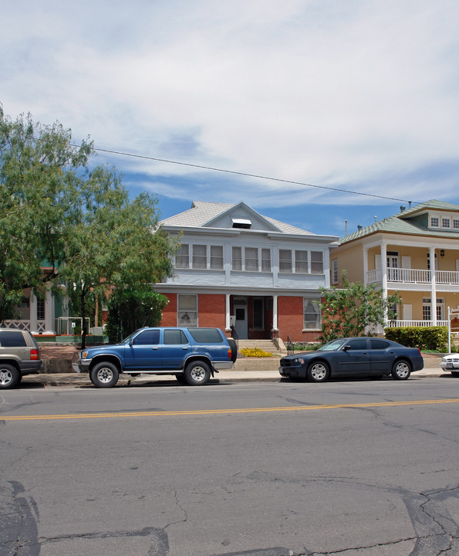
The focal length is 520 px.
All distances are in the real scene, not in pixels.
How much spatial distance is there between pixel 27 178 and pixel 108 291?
4897 mm

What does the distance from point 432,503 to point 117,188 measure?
17671 millimetres

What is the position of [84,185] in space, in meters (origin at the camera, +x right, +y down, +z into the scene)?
(-5.34, -3.40, 19.17)

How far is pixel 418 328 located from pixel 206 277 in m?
11.6

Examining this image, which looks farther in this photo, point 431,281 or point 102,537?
point 431,281

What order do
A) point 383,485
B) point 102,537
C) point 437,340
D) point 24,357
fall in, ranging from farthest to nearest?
point 437,340 > point 24,357 > point 383,485 > point 102,537

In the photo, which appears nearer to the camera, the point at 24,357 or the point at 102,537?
the point at 102,537

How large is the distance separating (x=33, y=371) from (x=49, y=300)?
597 inches

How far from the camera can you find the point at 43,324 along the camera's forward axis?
29500 millimetres

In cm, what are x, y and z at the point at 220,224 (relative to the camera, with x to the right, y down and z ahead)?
(-53, -307, 2980)

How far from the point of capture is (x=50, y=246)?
1778 cm

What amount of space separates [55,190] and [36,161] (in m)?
1.44

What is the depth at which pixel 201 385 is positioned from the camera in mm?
15617

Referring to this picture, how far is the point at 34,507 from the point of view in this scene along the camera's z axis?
4.91m

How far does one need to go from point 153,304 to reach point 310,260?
11.3 m

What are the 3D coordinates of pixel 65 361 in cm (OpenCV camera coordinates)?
(-603, 304, 1911)

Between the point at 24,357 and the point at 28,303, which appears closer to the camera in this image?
the point at 24,357

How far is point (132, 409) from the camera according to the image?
33.7 ft

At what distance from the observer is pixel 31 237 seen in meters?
16.3

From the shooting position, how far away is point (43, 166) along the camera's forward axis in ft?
59.0

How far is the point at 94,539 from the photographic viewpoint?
427 cm

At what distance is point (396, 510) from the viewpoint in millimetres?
4992

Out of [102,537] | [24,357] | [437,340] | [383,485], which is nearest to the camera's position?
[102,537]
